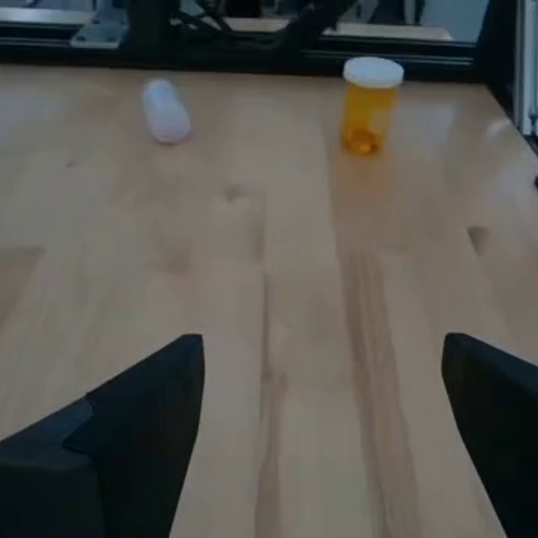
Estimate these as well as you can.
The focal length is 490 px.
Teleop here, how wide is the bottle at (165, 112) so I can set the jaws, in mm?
My estimate is 33 mm.
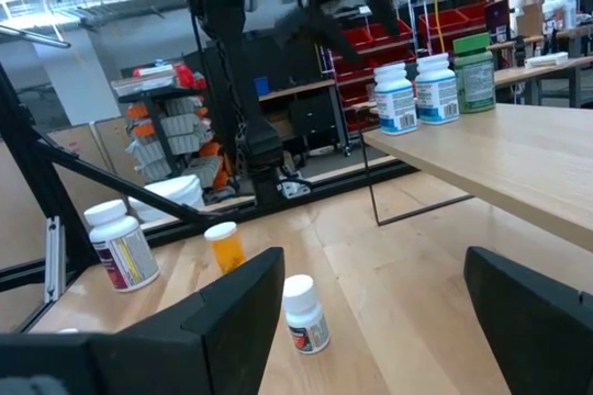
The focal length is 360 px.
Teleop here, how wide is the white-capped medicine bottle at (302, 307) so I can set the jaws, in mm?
My estimate is 33 mm.
